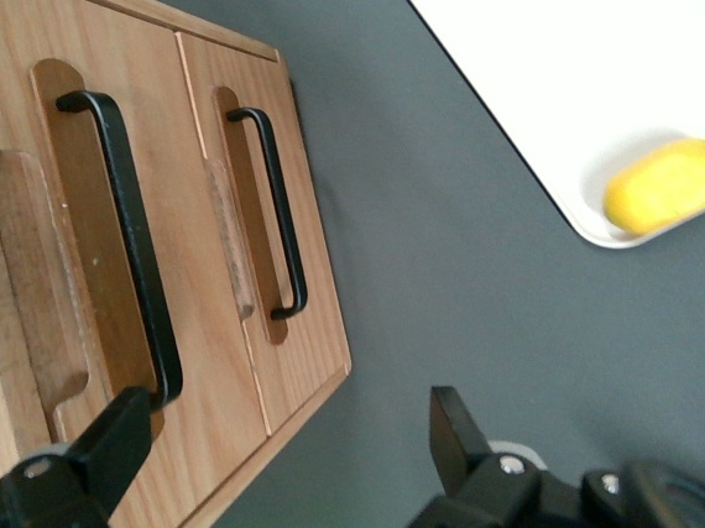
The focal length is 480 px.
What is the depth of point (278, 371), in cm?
38.3
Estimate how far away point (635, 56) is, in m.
0.36
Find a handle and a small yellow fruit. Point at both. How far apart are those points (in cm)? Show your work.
Handle: at (109, 123), depth ≈ 23.5 cm
Small yellow fruit: at (659, 191), depth ≈ 32.8 cm
Gap in the image plane ≈ 34.2 cm
Depth gap = 32.8 - 23.5 = 9.3 cm
Straight-line distance = √(gap in the image plane² + depth gap²) = √(34.2² + 9.3²) = 35.4 cm
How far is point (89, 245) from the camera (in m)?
0.24
